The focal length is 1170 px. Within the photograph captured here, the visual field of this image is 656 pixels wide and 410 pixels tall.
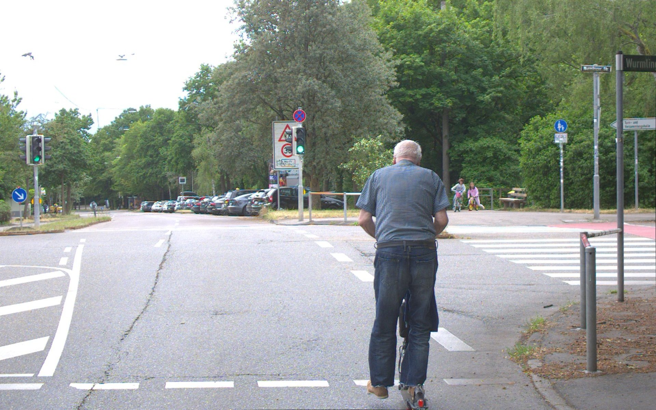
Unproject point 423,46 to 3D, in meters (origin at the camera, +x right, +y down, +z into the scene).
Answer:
(4.62, -7.28, 55.57)

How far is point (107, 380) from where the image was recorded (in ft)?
29.6

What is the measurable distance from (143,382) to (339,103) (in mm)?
36680

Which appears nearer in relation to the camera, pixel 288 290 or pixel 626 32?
pixel 288 290

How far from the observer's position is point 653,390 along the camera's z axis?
842 centimetres

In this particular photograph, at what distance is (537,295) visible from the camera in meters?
15.3

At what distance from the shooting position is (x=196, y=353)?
10409 mm

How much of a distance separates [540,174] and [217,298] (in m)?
30.8

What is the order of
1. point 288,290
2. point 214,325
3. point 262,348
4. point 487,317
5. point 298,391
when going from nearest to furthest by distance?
point 298,391 < point 262,348 < point 214,325 < point 487,317 < point 288,290

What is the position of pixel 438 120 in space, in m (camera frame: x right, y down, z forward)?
(5.99, -4.26, 62.41)

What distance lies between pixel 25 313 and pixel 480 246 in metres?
11.5

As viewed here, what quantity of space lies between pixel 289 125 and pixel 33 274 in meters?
30.9

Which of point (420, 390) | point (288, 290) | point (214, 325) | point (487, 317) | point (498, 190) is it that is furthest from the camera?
point (498, 190)

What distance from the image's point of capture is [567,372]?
9.28 metres

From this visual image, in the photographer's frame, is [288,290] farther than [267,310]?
Yes

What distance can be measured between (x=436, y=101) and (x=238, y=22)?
1119cm

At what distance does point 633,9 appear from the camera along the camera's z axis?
37.0 meters

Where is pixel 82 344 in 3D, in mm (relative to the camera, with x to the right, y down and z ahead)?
(-2250, 1319, 10847)

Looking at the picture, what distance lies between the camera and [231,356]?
10.1 m

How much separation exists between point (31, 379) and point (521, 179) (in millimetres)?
46547

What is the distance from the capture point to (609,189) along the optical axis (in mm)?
38480

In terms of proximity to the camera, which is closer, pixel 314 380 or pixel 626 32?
pixel 314 380

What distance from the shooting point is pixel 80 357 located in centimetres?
1012
